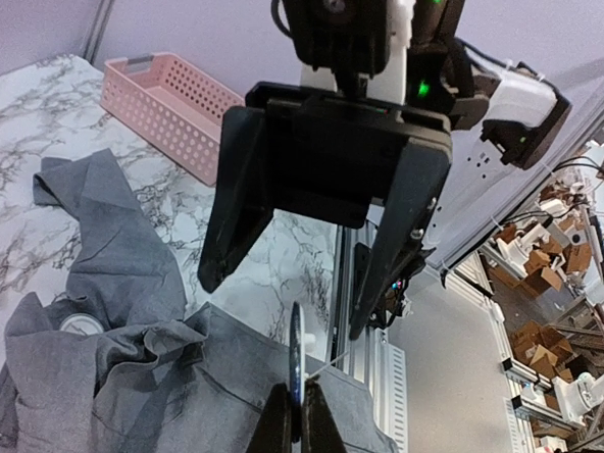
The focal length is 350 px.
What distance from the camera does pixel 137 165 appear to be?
1.600 feet

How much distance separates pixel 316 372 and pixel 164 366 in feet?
0.646

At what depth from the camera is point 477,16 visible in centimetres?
51.5

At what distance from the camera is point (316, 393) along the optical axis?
0.085 metres

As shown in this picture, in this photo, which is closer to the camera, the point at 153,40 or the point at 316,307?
the point at 316,307

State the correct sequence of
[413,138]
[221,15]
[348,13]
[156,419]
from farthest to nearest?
[221,15] → [156,419] → [413,138] → [348,13]

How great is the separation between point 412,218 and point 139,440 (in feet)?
0.946

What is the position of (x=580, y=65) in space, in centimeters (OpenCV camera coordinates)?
(58.4, -33.0, 51.1)

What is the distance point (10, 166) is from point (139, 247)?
0.726 ft

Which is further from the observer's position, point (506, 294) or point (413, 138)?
point (506, 294)

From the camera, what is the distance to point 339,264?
60.6 cm

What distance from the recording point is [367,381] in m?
0.474

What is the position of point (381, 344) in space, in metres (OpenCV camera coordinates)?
(0.131, 0.195, 0.543)

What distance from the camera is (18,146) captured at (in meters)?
0.367

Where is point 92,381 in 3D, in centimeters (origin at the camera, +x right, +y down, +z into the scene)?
(-14.4, 10.8, 19.5)

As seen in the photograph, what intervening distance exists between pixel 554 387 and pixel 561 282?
3.760 metres

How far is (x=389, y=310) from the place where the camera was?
2.005ft

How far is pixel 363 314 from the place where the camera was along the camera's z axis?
123 millimetres

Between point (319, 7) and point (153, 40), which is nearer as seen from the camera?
point (319, 7)

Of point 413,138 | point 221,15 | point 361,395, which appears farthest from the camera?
point 221,15

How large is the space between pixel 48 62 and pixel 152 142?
0.321 m

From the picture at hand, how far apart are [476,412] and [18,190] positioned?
2.721 feet

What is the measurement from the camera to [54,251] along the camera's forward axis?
32.0 cm
